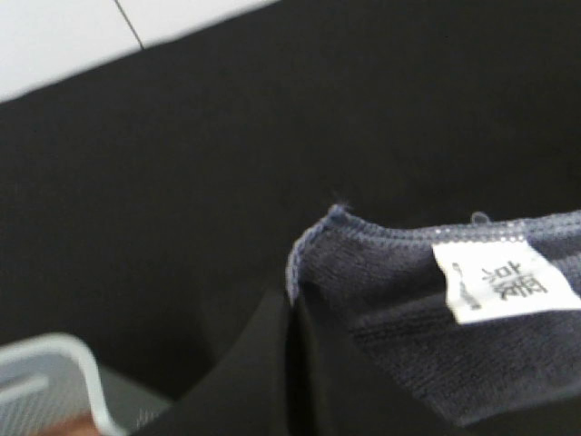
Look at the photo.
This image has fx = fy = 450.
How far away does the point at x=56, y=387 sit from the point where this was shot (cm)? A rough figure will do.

42 centimetres

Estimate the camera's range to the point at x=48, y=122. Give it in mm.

764 millimetres

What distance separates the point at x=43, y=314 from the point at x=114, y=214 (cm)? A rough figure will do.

15 centimetres

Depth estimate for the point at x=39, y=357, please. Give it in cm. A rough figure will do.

34 centimetres

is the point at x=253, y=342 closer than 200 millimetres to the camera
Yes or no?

Yes

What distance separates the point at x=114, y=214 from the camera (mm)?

622 millimetres

